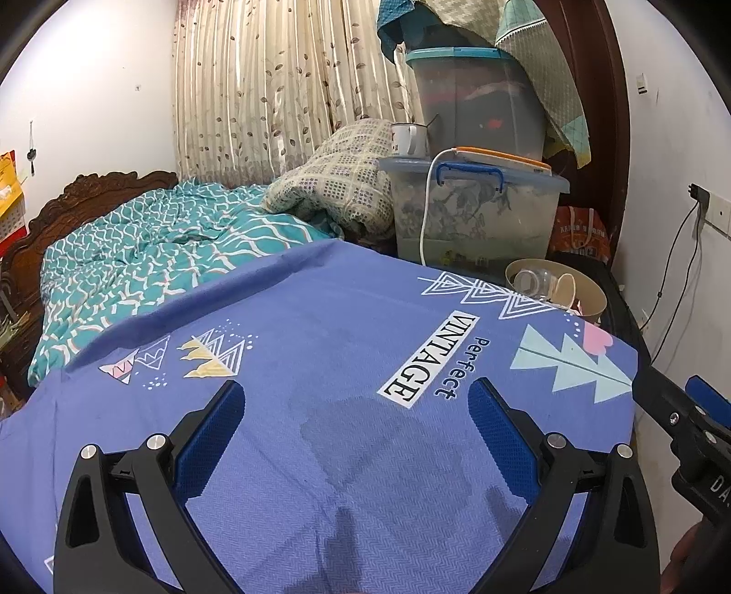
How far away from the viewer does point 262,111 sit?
4.237 ft

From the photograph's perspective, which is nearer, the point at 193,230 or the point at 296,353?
the point at 296,353

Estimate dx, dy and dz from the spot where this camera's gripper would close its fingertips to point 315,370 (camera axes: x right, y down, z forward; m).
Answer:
(-0.045, 0.031, 0.155)

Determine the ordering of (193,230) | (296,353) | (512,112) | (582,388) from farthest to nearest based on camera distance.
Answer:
(193,230) → (512,112) → (296,353) → (582,388)

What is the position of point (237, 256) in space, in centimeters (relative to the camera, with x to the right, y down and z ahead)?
(-28.4, -11.8, 60.4)

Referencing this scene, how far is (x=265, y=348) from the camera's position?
0.329 metres

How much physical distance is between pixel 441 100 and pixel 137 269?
103.8cm

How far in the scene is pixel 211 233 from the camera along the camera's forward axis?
0.923 metres

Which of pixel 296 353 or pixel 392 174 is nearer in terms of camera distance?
pixel 296 353

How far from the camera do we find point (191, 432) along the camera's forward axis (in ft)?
0.227

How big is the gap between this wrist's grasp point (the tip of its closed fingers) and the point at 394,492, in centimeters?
10.4

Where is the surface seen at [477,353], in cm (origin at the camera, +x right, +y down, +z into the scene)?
(12.7, 5.0, 28.0)

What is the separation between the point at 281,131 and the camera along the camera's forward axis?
135.6 centimetres

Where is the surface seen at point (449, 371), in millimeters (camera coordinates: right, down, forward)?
(90, 64, 264)

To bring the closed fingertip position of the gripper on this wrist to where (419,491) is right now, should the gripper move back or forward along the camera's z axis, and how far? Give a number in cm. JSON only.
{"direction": "forward", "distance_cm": 3.2}

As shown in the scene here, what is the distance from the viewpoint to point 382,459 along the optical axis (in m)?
0.189

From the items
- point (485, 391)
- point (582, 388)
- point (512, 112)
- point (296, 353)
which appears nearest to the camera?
point (485, 391)

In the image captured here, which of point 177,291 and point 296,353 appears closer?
point 296,353

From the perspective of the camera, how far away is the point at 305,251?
551 mm

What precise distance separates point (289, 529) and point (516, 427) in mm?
163

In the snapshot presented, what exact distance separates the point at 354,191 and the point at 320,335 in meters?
0.484

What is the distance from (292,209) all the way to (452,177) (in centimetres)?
51.3

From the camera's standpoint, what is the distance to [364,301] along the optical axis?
0.401m

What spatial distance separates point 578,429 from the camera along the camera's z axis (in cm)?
17.4

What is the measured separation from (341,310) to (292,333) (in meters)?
0.076

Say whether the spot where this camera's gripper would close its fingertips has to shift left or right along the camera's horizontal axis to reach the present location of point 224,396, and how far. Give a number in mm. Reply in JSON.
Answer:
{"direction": "left", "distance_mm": 50}
